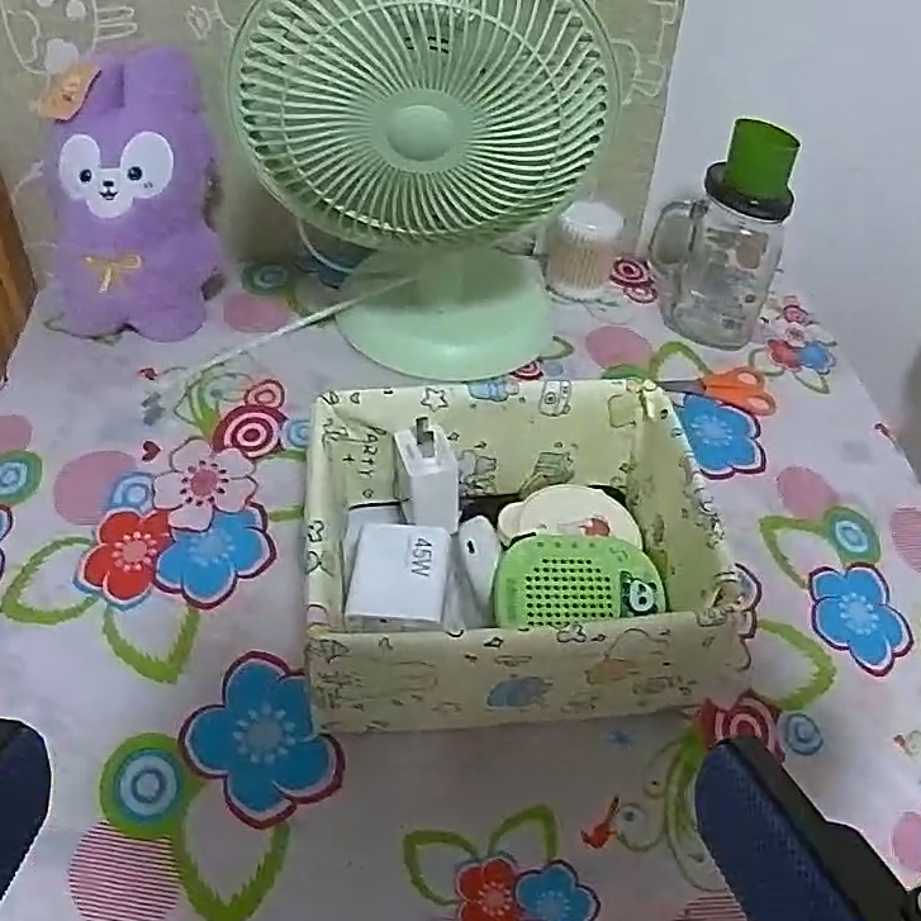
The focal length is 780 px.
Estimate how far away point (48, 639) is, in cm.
42.2
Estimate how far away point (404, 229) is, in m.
0.440
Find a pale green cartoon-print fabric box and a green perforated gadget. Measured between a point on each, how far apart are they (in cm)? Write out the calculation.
Pale green cartoon-print fabric box: at (518, 435), depth ≈ 42.7 cm
Green perforated gadget: at (552, 578), depth ≈ 38.8 cm
Offset in the image plane ≈ 7.7 cm
Depth offset = 42.7 − 38.8 = 3.9 cm
Straight-line distance = √(offset in the image plane² + depth offset²) = √(7.7² + 3.9²) = 8.6 cm
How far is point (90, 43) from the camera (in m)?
0.495
